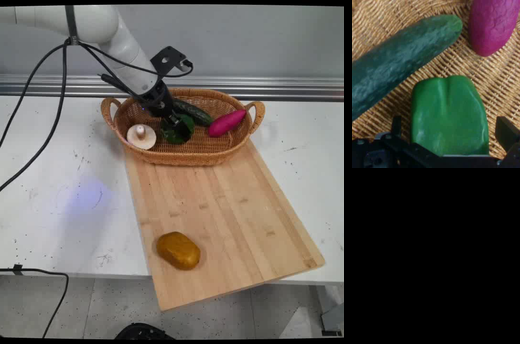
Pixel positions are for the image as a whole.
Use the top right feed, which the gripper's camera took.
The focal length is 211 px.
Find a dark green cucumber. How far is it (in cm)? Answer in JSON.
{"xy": [377, 82], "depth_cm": 15.5}
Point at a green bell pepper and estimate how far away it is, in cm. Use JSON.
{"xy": [448, 112], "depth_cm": 16.0}
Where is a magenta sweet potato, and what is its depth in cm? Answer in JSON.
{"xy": [492, 26], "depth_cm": 19.6}
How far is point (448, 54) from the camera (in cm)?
23.1
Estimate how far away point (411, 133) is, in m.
0.157
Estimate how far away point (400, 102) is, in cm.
21.8
